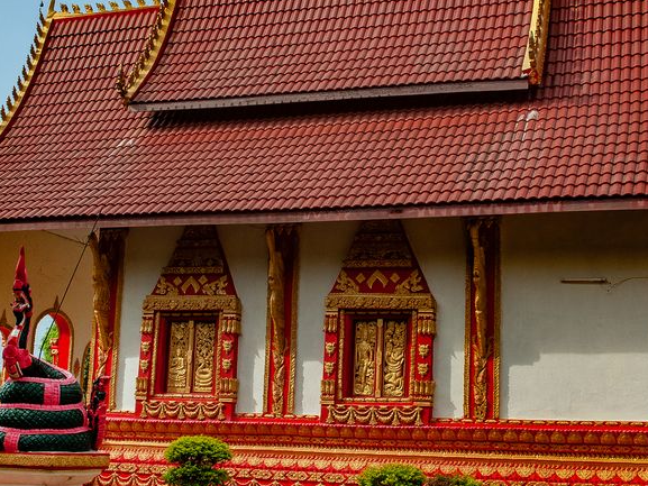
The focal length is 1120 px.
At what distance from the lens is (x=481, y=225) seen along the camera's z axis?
11758mm

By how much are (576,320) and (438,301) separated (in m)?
1.49

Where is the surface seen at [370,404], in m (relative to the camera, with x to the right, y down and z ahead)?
(0.49, 1.73, 12.02)

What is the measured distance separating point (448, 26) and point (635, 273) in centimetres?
389

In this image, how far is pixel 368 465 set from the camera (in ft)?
38.7

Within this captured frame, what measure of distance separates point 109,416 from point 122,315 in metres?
1.19

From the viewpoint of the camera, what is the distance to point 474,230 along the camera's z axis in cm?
1167

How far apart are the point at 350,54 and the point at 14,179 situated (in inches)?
175

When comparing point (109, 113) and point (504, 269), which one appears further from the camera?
point (109, 113)

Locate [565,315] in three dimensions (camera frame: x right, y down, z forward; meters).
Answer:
(2.49, 0.75, 11.54)

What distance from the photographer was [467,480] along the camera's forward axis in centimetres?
853

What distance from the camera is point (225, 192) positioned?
40.5 feet

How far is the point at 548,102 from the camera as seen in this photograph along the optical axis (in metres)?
12.3

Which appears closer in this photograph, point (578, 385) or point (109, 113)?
point (578, 385)

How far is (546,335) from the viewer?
11.6 metres

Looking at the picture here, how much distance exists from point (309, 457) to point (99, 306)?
3.16 metres

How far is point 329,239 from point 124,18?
5.36 meters

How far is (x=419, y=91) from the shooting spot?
41.5ft

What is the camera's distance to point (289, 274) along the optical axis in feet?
41.6

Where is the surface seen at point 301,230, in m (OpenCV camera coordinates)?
(-0.26, -0.14, 12.77)
